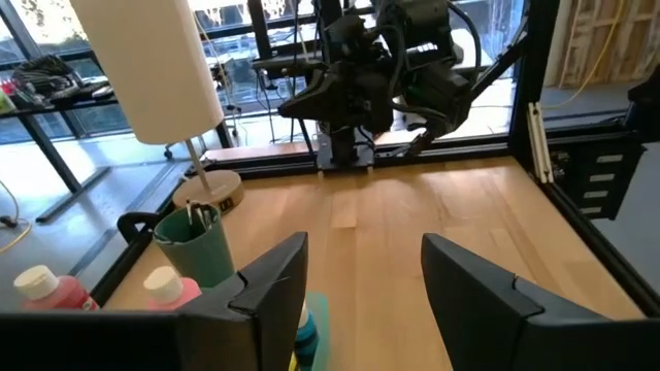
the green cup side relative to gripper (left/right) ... left
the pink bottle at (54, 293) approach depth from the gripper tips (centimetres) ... 18.1
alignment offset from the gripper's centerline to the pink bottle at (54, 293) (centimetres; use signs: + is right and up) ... [-29.3, -15.8]
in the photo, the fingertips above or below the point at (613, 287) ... above
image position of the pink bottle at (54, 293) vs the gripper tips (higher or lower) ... lower
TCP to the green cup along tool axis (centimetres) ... 26.2
